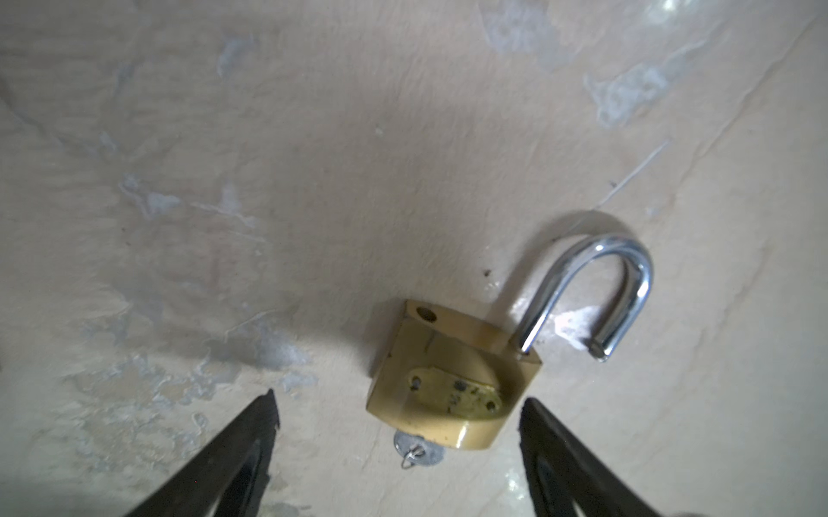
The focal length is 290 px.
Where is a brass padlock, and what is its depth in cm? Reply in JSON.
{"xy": [452, 380], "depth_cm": 8.8}
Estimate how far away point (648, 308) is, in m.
0.101
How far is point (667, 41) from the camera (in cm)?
7.5
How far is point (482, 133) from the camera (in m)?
0.083
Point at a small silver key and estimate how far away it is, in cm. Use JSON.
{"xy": [418, 449], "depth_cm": 12.4}
